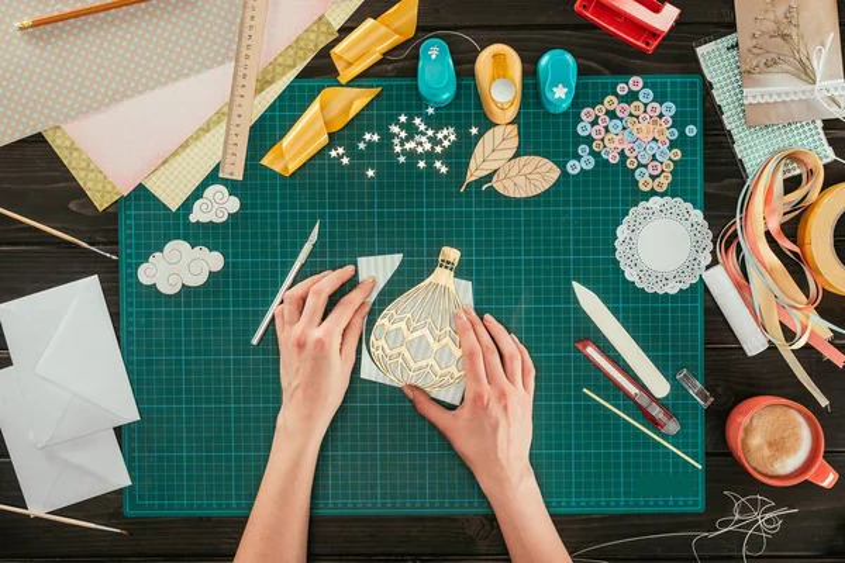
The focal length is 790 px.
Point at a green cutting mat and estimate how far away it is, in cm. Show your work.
Pixel: (411, 220)
Endpoints: (124, 351), (699, 287)
Apparent size = √((699 - 124)² + (351 - 287)²) = 579 px
Physical size ≈ 59.7 cm
Distance = focal length · physical size / apparent size = 790 · 59.7 / 579 = 81.5 cm
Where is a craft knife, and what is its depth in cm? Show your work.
Pixel: (286, 283)
Endpoints: (254, 345), (318, 221)
Apparent size = √((318 - 254)² + (345 - 221)²) = 140 px
Physical size ≈ 14.4 cm
Distance = focal length · physical size / apparent size = 790 · 14.4 / 140 = 81.3 cm
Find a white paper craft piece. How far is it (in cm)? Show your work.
Pixel: (382, 279)
Endpoints: (376, 256), (440, 400)
Apparent size = √((440 - 376)² + (400 - 256)²) = 158 px
Physical size ≈ 16.2 cm
Distance = focal length · physical size / apparent size = 790 · 16.2 / 158 = 81.0 cm
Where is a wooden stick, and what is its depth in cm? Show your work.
Pixel: (641, 428)
Endpoints: (582, 389), (700, 467)
Apparent size = √((700 - 582)² + (467 - 389)²) = 141 px
Physical size ≈ 14.7 cm
Distance = focal length · physical size / apparent size = 790 · 14.7 / 141 = 82.4 cm
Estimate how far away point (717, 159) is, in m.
0.814
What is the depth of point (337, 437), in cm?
81.9
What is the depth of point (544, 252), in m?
0.818
